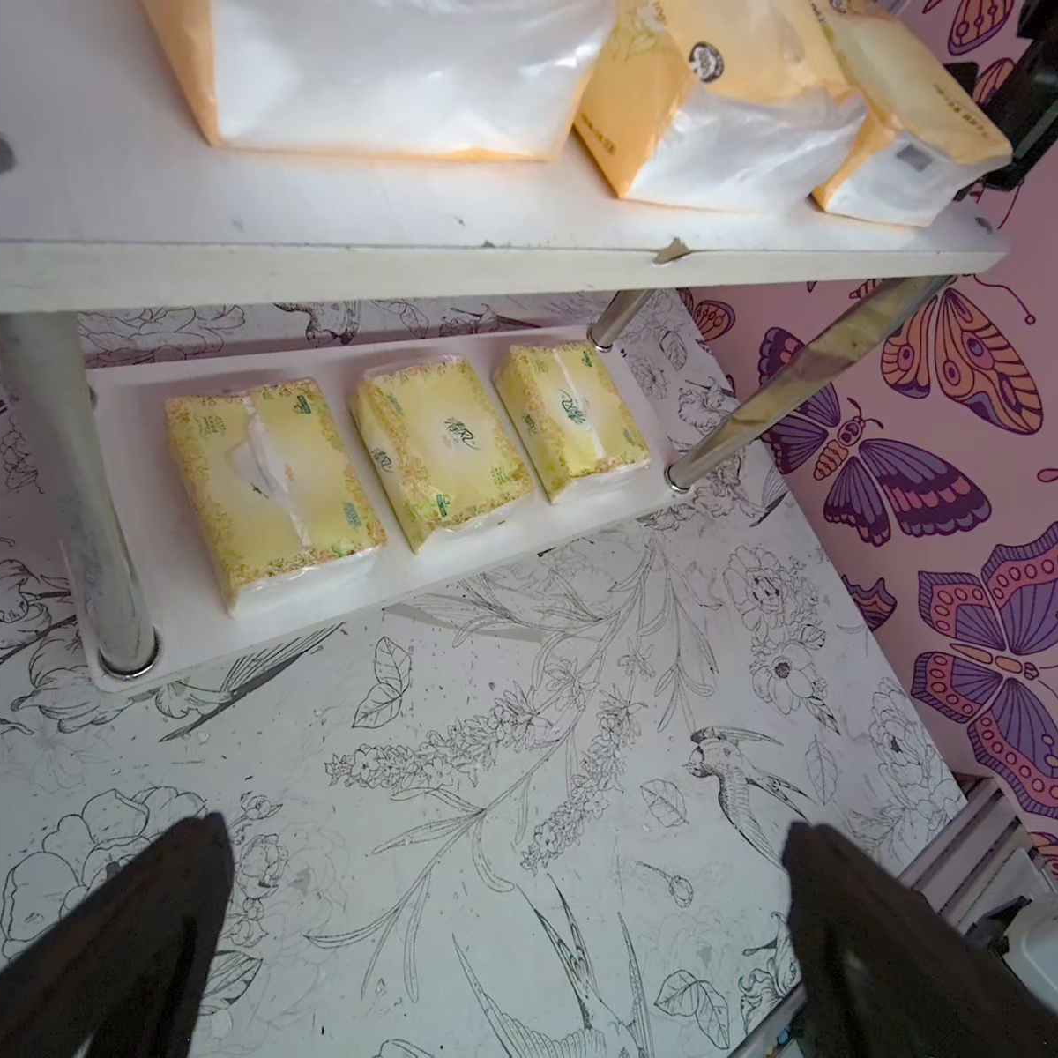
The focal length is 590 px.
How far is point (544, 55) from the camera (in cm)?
13.7
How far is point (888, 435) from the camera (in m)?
0.680
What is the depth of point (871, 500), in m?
0.708
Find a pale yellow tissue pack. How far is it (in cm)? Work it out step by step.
Location: (275, 490)
Edges: (245, 392), (307, 576)
Size in the image = √((307 − 245)² + (576 − 392)²) = 194 px
Real size ≈ 11.8 cm
Distance = focal length × real size / size in the image = 590 × 11.8 / 194 = 35.9 cm
